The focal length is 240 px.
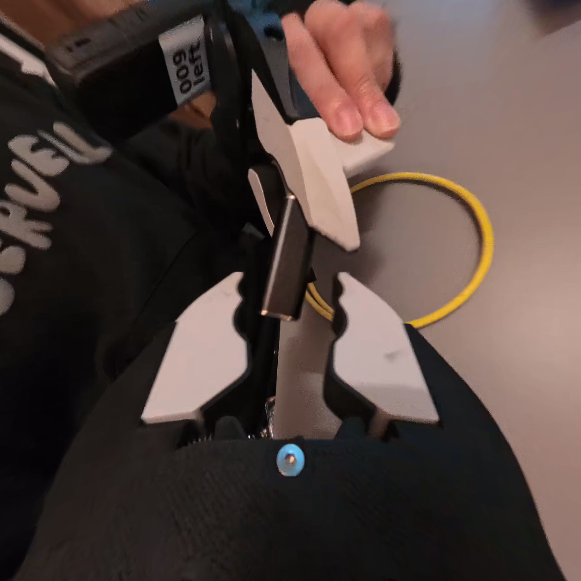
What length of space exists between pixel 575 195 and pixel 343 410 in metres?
0.219

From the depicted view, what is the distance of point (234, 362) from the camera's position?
76mm

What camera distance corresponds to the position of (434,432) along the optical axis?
0.059 metres

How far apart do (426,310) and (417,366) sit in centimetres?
13.6

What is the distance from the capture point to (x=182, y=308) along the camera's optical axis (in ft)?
0.844

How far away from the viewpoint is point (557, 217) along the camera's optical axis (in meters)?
0.164

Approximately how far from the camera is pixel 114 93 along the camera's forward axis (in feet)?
0.422

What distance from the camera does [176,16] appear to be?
5.06 inches

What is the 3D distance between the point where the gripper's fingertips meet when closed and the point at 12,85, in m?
0.368

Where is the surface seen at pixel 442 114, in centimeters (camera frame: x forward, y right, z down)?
(23.3, 14.6, -16.8)

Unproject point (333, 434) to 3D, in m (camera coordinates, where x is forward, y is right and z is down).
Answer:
(0.204, 0.036, 0.121)

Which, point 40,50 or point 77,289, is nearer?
point 77,289

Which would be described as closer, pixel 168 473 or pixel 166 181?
pixel 168 473

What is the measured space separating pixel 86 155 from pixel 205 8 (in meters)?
0.216

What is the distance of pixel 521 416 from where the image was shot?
0.147 m

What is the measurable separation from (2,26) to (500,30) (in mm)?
804

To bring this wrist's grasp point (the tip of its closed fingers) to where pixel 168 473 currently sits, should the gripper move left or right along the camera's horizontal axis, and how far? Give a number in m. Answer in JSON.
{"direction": "left", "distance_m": 0.024}

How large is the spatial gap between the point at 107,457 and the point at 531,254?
242mm

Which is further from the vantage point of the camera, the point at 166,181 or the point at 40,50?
the point at 40,50

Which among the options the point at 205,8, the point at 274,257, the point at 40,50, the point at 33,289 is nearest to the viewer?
the point at 274,257

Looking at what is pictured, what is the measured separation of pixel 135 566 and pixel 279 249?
0.097 meters

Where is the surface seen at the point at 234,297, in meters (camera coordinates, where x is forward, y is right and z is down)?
(0.105, -0.024, 0.003)

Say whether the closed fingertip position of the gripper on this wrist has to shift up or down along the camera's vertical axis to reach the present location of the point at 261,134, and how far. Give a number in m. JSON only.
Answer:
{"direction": "up", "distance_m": 0.074}

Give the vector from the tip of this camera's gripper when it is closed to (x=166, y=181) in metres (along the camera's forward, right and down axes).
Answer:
(0.188, -0.169, -0.141)

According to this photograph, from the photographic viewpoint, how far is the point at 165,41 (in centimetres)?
12.9

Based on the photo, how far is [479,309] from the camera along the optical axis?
0.174m

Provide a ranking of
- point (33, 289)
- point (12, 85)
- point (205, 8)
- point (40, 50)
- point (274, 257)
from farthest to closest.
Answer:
point (40, 50) → point (12, 85) → point (33, 289) → point (205, 8) → point (274, 257)
